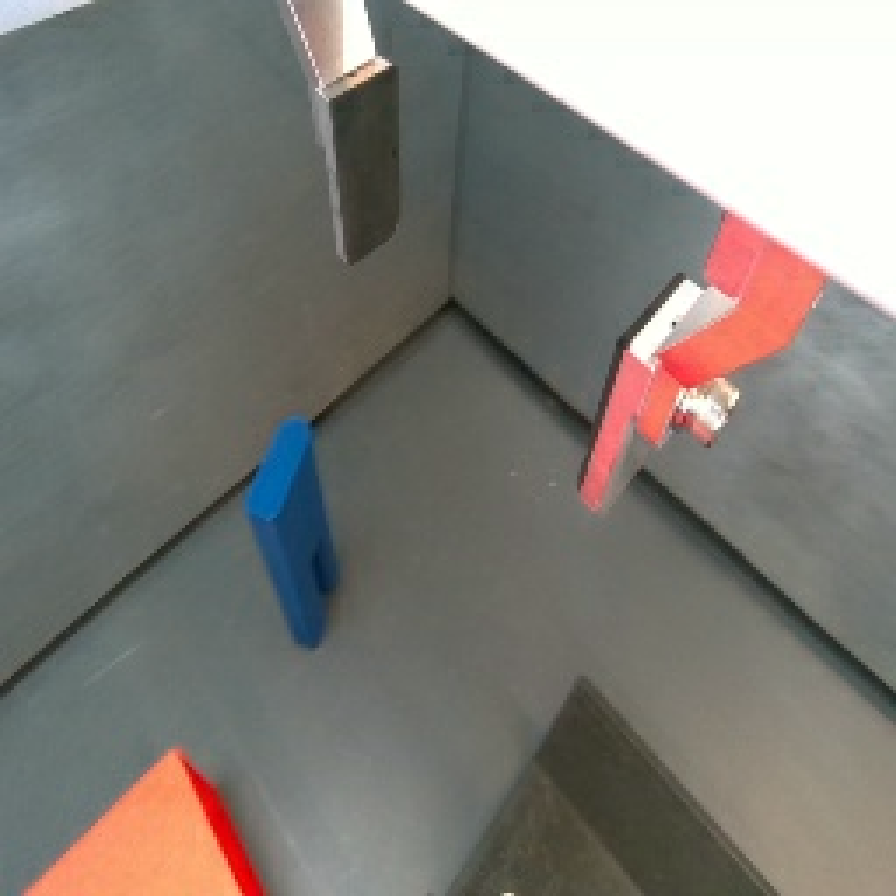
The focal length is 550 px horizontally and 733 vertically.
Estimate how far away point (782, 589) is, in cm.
29.9
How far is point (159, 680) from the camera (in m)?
0.286
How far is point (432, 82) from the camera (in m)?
0.393
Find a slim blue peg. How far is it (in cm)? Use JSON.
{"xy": [285, 502], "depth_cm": 22.1}
